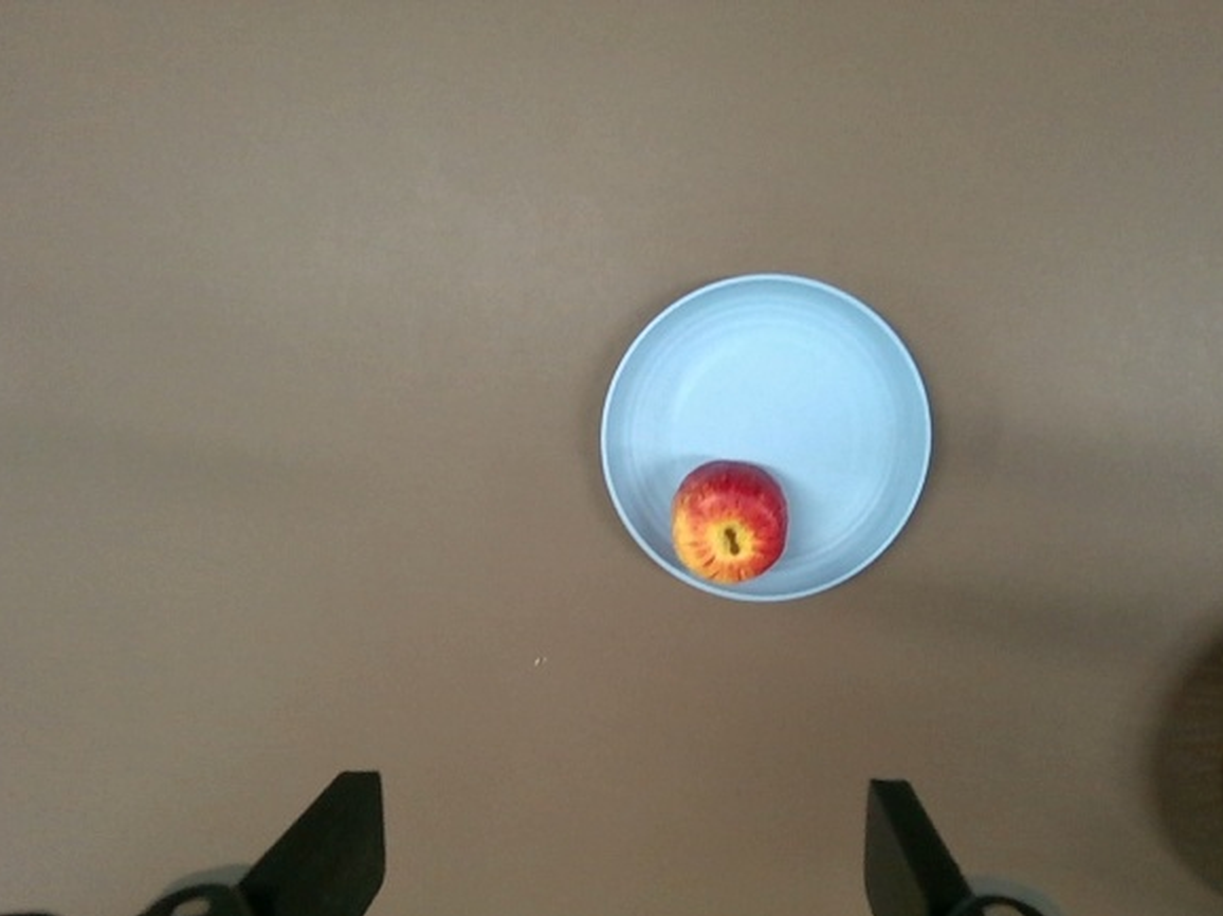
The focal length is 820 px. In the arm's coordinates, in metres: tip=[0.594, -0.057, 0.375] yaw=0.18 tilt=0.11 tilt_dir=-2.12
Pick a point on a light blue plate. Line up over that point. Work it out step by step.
Light blue plate: at (771, 371)
Going straight down, the gripper lands at: (700, 531)
Offset right in the image ≈ 0.042 m
Offset up in the image ≈ 0.091 m
Image right, in the arm's axes = (cos(yaw), sin(yaw)) = (cos(0.18), sin(0.18)) = (0.984, 0.179)
Image up, in the arm's axes = (-sin(yaw), cos(yaw)) = (-0.179, 0.984)
Move = offset right * image right + offset up * image up = 0.042 * (0.984, 0.179) + 0.091 * (-0.179, 0.984) = (0.025, 0.097) m
New position = tip + move = (0.594, -0.057) + (0.025, 0.097) = (0.619, 0.040) m
Length of the move = sqrt(0.025^2 + 0.097^2) = 0.100 m
Lined up to begin with (within 0.02 m)? 0.100 >= 0.02, so no
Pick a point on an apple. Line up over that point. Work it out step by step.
Apple: at (728, 508)
Going straight down, the gripper lands at: (700, 531)
Offset right in the image ≈ 0.017 m
Offset up in the image ≈ 0.014 m
Image right, in the arm's axes = (cos(yaw), sin(yaw)) = (cos(0.18), sin(0.18)) = (0.984, 0.179)
Image up, in the arm's axes = (-sin(yaw), cos(yaw)) = (-0.179, 0.984)
Move = offset right * image right + offset up * image up = 0.017 * (0.984, 0.179) + 0.014 * (-0.179, 0.984) = (0.014, 0.017) m
New position = tip + move = (0.594, -0.057) + (0.014, 0.017) = (0.608, -0.040) m
Length of the move = sqrt(0.014^2 + 0.017^2) = 0.022 m
Lined up to begin with (within 0.02 m)? 0.022 >= 0.02, so no
